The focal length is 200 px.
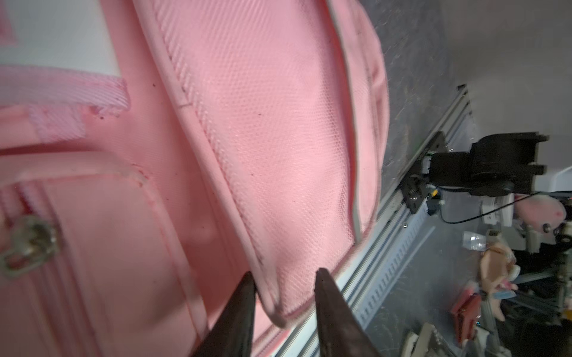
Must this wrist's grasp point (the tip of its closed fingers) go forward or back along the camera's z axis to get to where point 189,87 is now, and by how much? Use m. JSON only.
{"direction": "back", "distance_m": 0.026}

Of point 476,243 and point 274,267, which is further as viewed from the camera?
point 476,243

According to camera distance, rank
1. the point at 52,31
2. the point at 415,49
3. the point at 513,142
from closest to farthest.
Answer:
the point at 52,31
the point at 513,142
the point at 415,49

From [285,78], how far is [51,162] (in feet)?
0.283

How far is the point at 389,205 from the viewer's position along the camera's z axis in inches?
13.86

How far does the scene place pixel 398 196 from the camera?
1.207ft

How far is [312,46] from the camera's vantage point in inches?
3.94

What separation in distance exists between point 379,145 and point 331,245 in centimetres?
7.5

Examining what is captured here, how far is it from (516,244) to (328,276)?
3.103 feet

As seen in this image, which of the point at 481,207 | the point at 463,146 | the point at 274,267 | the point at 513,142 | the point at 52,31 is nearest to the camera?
the point at 52,31

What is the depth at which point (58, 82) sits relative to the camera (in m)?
0.063

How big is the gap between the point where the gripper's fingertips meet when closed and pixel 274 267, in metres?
0.010

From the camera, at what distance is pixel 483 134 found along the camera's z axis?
1.899 feet

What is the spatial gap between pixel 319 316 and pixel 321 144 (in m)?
0.073

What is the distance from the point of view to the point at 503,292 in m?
0.578

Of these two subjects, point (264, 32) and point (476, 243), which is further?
point (476, 243)

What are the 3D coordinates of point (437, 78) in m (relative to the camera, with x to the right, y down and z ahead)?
(0.345, -0.194, 0.453)

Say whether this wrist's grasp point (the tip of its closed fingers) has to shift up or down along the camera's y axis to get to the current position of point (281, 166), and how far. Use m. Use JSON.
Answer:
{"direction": "up", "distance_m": 0.052}

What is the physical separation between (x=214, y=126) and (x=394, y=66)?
394 mm

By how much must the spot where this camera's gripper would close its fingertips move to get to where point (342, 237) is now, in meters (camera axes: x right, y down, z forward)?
(0.035, -0.012, 0.027)

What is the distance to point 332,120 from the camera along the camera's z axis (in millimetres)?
110

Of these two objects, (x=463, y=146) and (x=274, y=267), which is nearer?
(x=274, y=267)

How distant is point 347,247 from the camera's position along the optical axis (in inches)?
4.89

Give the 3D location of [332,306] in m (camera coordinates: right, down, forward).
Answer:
(0.016, 0.044, 0.068)

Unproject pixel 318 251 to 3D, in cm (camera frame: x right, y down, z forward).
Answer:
(1.8, 4.2, 10.9)

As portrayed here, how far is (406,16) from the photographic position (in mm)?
379

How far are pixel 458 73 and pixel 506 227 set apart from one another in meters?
0.489
